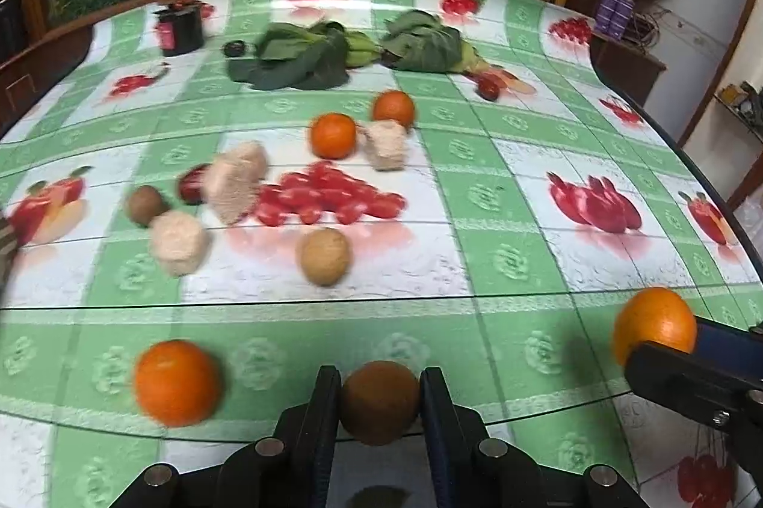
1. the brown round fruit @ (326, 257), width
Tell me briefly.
2.4 cm wide.
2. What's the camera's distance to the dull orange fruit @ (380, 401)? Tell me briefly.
10.9 cm, roughly.
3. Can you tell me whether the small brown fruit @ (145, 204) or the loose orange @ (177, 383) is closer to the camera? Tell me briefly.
The loose orange is closest.
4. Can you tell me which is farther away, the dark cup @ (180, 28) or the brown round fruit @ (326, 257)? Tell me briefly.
the dark cup
